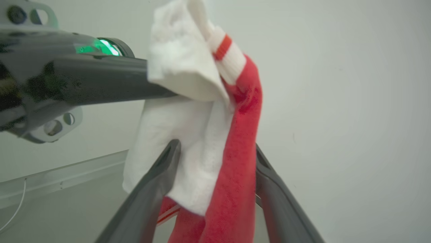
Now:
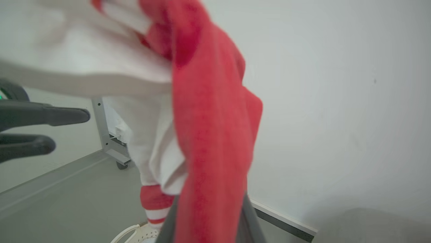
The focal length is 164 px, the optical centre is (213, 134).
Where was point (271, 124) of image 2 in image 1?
[379, 159]
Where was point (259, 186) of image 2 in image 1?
[343, 229]
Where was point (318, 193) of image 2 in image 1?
out of view
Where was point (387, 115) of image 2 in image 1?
out of view
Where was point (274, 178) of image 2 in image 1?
[368, 224]
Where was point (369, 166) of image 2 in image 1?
out of view
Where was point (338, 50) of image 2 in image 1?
out of view
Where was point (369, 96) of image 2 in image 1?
out of view
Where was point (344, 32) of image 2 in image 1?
out of view
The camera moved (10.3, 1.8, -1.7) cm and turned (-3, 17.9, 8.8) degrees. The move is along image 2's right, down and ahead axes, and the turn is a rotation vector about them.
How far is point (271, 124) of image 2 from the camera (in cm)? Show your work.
In image 1: (379, 159)
Lens distortion: too large to triangulate
Depth by eye ~ 54.6 cm
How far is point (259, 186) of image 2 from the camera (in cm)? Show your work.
In image 1: (343, 229)
Lens distortion: too large to triangulate
Depth by eye ~ 66.1 cm
